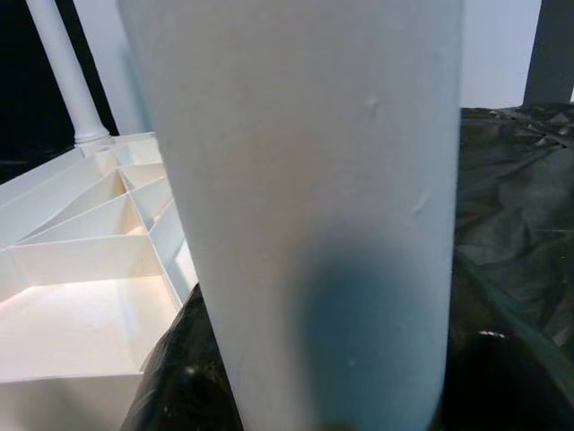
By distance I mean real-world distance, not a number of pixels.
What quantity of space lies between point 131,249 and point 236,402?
22.9 centimetres

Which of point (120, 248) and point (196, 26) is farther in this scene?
point (120, 248)

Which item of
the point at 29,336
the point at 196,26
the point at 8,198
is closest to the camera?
the point at 196,26

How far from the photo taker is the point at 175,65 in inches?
2.02

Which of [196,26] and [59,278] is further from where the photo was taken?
[59,278]

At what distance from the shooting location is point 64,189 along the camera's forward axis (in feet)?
1.249

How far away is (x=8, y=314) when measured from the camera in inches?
9.18

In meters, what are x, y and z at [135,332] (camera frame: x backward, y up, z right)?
(-0.215, -0.073, -0.091)

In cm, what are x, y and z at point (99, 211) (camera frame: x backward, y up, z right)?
(-32.0, 0.0, -16.8)

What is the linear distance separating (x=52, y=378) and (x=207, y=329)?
4.33 inches

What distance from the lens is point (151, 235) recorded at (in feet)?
0.883

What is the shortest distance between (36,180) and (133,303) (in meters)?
0.270

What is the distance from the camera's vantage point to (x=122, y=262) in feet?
0.868

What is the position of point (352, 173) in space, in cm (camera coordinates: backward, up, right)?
(-5.7, 0.6, 1.0)

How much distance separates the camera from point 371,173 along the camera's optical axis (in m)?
0.057

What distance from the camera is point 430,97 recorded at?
0.054 meters

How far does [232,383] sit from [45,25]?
62.5 cm

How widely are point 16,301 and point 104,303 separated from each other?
0.205 feet

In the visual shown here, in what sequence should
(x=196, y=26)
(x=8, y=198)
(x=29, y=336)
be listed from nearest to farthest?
(x=196, y=26) → (x=29, y=336) → (x=8, y=198)

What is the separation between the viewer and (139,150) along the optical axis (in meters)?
0.497

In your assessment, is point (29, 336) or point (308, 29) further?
point (29, 336)

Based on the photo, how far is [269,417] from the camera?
0.195 ft

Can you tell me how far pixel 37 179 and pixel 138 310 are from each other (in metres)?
0.282
